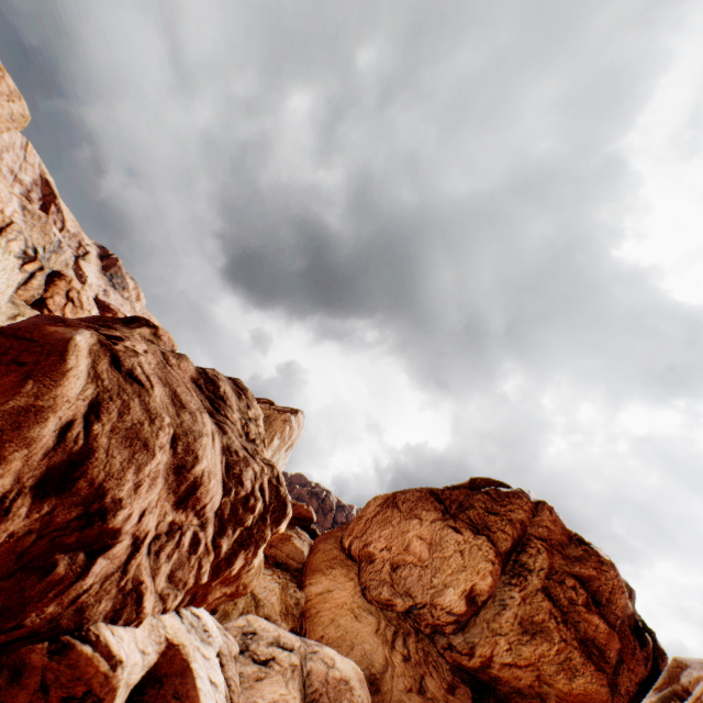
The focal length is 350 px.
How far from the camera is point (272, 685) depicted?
18.9 m

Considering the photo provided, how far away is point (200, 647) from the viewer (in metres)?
12.0

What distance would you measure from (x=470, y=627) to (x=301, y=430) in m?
22.7

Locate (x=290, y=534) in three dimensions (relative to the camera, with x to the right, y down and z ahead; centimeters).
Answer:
(-688, 2063, 3966)

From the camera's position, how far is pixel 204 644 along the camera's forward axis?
13.4 m

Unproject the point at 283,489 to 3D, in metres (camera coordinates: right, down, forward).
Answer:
(-3.61, 7.37, 18.80)

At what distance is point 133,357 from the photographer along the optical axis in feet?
43.5

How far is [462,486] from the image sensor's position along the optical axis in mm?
35844

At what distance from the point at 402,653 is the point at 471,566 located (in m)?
9.35

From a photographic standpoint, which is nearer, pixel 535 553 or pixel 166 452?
pixel 166 452

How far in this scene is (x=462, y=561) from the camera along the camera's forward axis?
2542 centimetres

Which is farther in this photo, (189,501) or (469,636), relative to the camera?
(469,636)

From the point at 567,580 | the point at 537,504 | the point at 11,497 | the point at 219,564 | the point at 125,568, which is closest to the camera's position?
the point at 11,497

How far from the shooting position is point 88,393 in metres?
10.6

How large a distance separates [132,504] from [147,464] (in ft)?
4.23

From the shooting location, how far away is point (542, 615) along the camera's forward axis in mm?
23266

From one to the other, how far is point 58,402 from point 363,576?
28.3 m

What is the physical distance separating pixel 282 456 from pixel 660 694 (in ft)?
107

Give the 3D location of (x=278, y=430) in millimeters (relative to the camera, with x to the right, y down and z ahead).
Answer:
(-7351, 7904, 35375)

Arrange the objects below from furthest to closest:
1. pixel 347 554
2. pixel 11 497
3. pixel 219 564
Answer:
pixel 347 554 → pixel 219 564 → pixel 11 497

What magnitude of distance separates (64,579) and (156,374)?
23.4 feet

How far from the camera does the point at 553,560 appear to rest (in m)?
25.2

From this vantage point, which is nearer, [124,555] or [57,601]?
[57,601]
